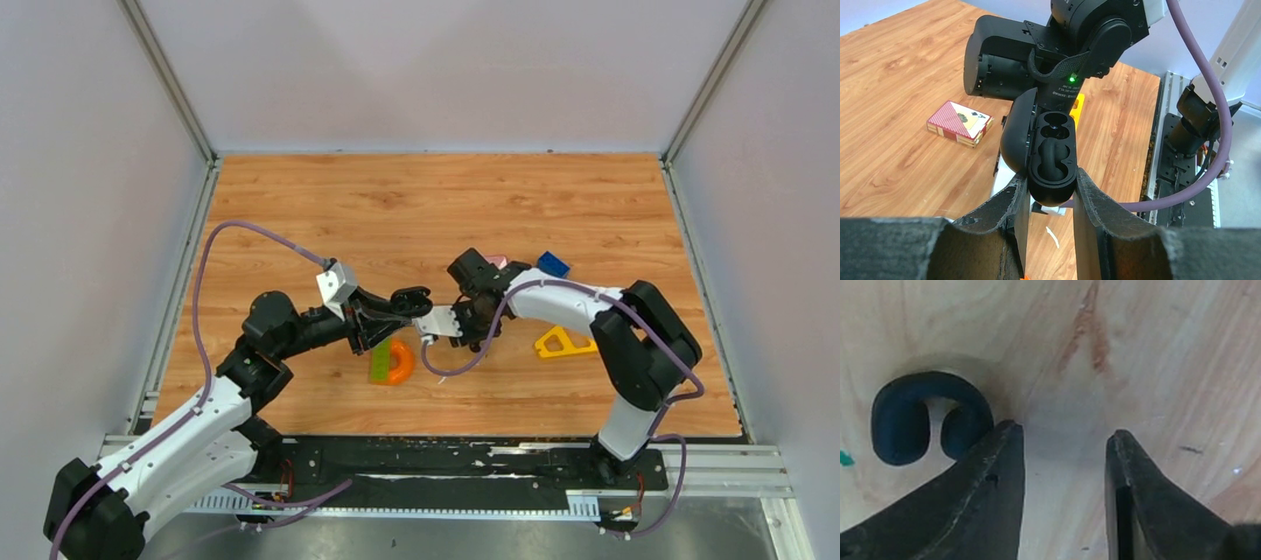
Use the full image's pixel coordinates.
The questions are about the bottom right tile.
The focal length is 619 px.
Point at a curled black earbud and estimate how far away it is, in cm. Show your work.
Position in the image: (911, 411)
Edges: (871, 423), (989, 408)
Size in pixels = √((989 − 871)² + (423 − 408)²) = 119 px
Physical size ≈ 2.6 cm
Distance = focal length × physical size ÷ size in pixels = 619 × 2.6 ÷ 119 = 13.5 cm
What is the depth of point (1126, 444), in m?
0.129
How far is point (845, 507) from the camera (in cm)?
15.6
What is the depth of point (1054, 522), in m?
0.172
